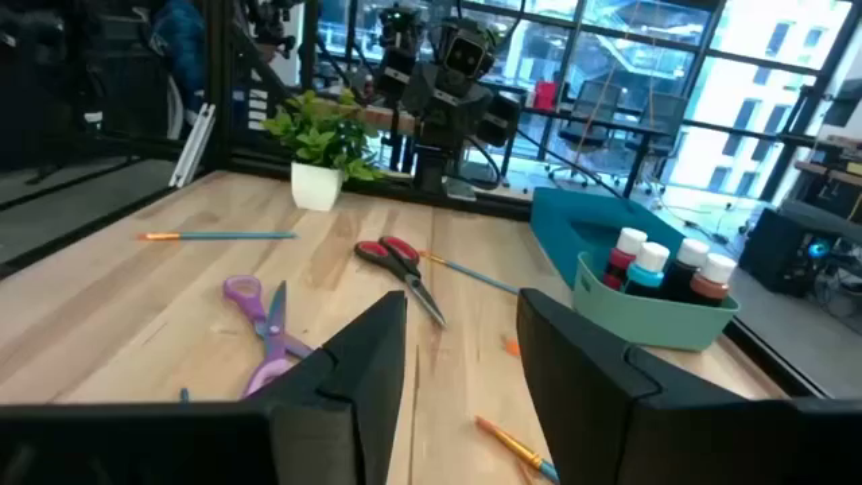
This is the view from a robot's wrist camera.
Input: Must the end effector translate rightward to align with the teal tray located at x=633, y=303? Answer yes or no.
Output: yes
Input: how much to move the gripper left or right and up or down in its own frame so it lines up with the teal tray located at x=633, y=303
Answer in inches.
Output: Move the gripper 7.4 inches to the right and 5.9 inches down.
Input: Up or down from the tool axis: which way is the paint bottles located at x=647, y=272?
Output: You'd move down.
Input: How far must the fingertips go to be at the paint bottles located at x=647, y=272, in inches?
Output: Distance is 15.3 inches.
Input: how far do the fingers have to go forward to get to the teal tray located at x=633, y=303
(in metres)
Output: That'd be 0.282 metres.
